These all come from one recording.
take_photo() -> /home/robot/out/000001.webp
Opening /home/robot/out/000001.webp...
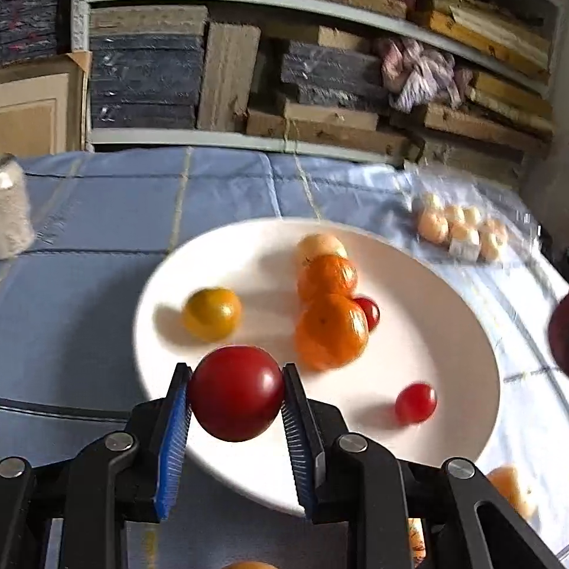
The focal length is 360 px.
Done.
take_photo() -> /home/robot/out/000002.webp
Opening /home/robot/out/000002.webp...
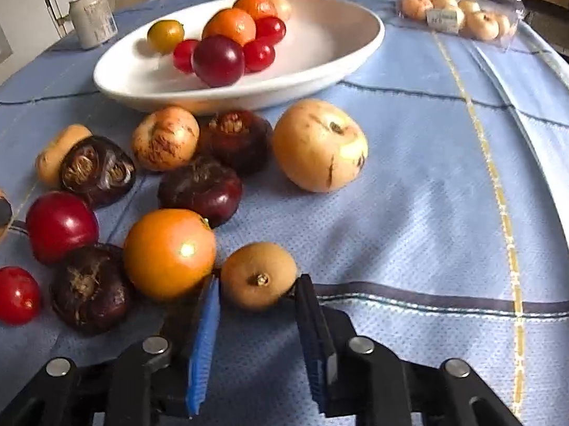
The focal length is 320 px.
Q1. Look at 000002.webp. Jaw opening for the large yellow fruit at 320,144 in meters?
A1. about 0.046 m

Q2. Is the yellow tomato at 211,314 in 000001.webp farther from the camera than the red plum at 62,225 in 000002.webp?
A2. yes

